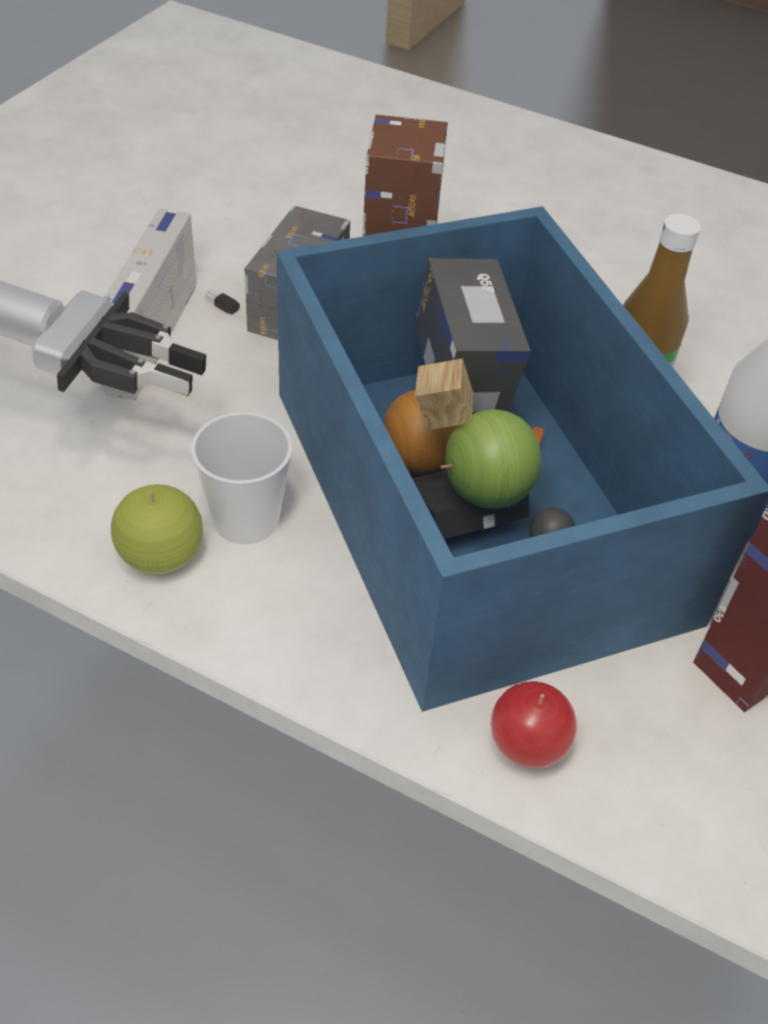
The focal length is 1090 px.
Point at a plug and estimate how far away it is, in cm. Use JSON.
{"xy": [223, 301], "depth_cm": 115.4}
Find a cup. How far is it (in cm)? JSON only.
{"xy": [243, 459], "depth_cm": 95.9}
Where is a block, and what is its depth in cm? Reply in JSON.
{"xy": [444, 394], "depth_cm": 86.3}
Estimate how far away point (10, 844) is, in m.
1.40
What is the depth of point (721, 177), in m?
1.40
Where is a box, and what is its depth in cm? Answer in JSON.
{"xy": [473, 327], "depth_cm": 92.7}
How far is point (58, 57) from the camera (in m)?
2.77
